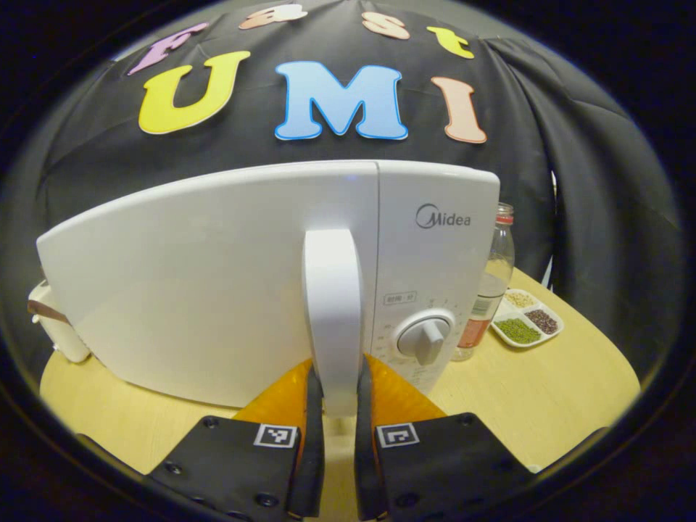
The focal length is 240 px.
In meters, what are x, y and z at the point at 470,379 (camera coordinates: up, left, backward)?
(-0.179, -0.168, -0.241)

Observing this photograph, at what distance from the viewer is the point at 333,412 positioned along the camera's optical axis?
12.2 centimetres

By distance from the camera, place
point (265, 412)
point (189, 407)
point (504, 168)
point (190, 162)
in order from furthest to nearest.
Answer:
point (504, 168), point (190, 162), point (189, 407), point (265, 412)

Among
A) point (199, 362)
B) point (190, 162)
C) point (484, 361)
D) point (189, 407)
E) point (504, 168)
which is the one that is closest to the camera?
point (199, 362)

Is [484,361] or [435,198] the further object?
[484,361]

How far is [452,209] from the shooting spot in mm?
108

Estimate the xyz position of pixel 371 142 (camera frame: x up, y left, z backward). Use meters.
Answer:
(0.373, -0.068, -0.563)

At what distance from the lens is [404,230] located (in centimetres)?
10.9

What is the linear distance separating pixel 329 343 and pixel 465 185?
11.0cm

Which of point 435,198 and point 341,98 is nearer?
point 435,198

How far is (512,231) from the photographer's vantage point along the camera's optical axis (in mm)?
685

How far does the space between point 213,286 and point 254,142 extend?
0.55 m

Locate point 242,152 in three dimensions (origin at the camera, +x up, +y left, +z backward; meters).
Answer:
(0.322, 0.270, -0.494)

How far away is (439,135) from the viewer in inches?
22.80

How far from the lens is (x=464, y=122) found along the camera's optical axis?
22.26 inches

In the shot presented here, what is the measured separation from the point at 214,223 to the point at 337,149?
0.56m

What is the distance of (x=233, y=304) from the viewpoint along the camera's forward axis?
0.387ft

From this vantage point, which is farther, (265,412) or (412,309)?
(412,309)

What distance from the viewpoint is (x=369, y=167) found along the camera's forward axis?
0.10m

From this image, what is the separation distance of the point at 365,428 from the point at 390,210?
107 millimetres

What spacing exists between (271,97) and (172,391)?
72.3 centimetres

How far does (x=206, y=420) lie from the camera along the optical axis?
0.06 m

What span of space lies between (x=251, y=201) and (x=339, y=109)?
1.957 feet
